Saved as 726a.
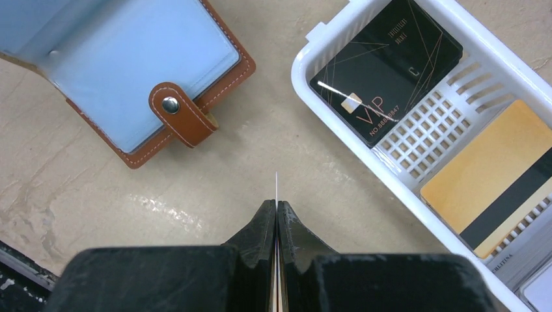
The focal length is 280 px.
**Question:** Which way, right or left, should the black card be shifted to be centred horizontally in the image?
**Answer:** left

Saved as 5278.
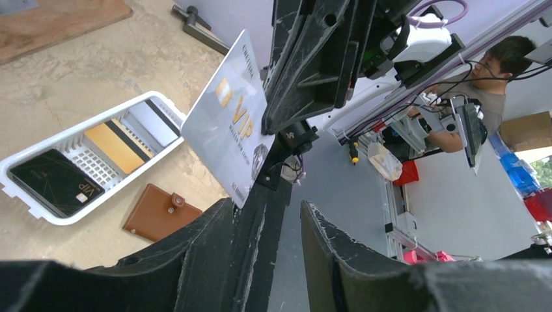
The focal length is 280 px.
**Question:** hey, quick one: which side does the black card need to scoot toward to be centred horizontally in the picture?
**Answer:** right

